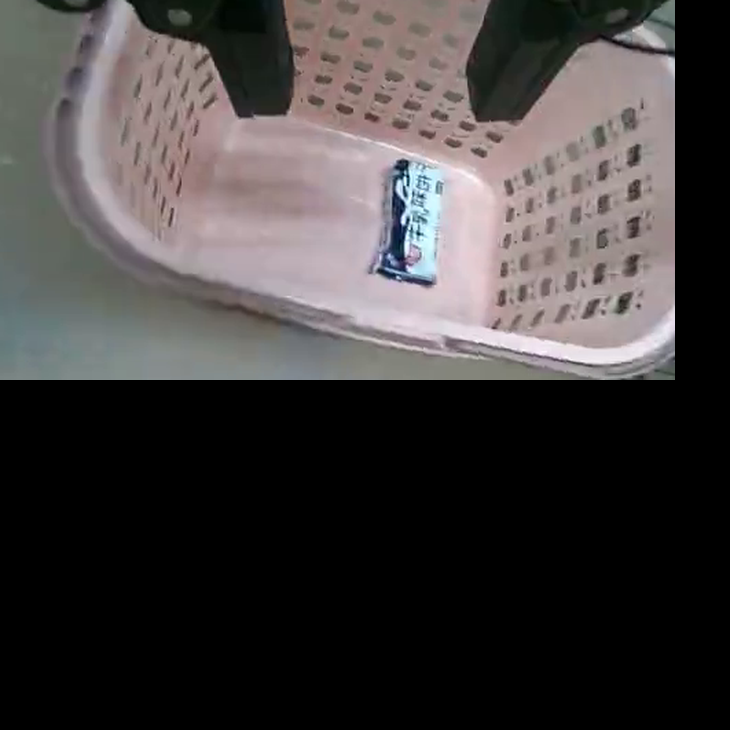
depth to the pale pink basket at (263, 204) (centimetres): 38.5
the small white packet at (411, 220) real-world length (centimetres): 9.0
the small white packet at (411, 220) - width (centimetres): 4.0
